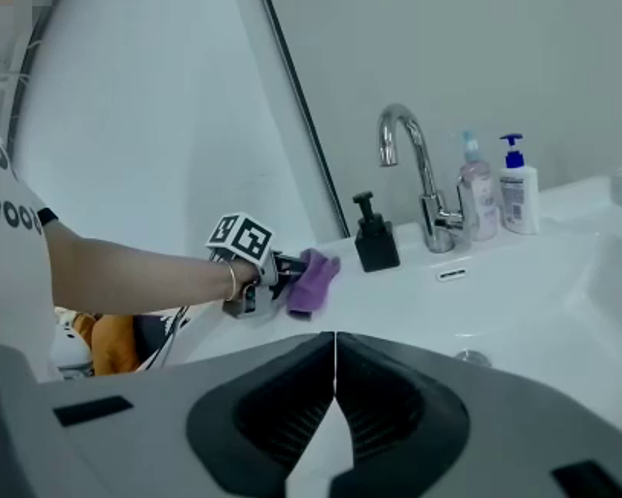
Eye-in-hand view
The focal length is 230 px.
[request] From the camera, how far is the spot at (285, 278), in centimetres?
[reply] 43.5
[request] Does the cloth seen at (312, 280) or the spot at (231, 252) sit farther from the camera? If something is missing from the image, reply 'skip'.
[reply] cloth seen at (312, 280)
